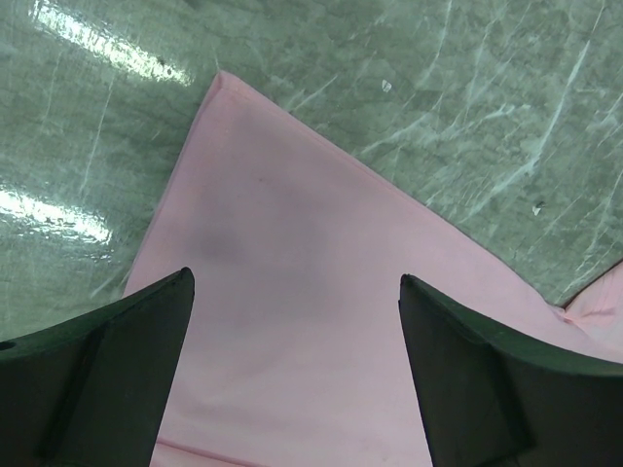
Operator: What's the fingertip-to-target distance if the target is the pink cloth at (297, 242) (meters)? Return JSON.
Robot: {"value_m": 0.095}
